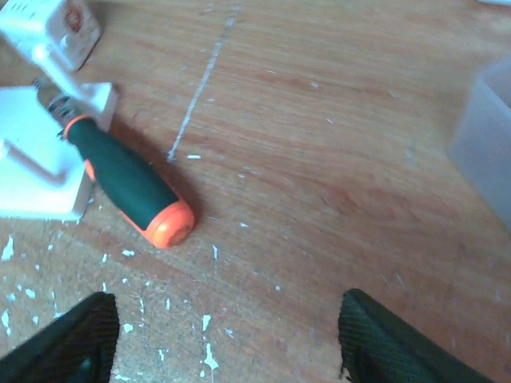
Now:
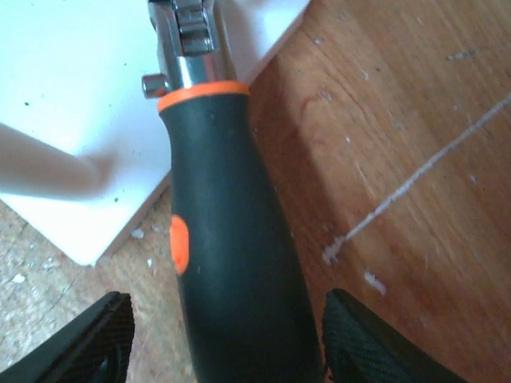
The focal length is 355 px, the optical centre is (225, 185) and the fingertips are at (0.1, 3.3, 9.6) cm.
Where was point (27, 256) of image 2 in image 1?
[50, 237]
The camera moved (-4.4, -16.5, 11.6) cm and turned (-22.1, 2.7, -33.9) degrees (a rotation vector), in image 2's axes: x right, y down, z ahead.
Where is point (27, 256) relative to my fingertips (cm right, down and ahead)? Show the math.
In image 1: (50, 237)
Lens distortion: small
Corrected for the turn = (50, 237) rotated by (22.1, -2.7, 33.9) degrees = (58, -20)
Parallax in y = -20 − 256 = -276 px
Pixels from centre = -20 − 185 = -205 px
Depth = (focal length × move down − pixels from centre × move ahead) / parallax = (355 × (-16.5) − (-205) × 11.6) / (-276) = (-5857.5 − (-2378)) / (-276) = -3479.5 / (-276) = 12.6 cm
Right of the camera = (x − centre x) × depth / focal length = (27 − 225) × 12.6 / 355 = -7.0 cm
Down from the camera = (y − centre y) × depth / focal length = (256 − 185) × 12.6 / 355 = 2.5 cm
Offset = (right, down, depth) − fingertips = (-7.0, 2.5, 12.6) − (0.1, 3.3, 9.6) = (-7.1, -0.8, 3.0) cm
Between the fingers? no
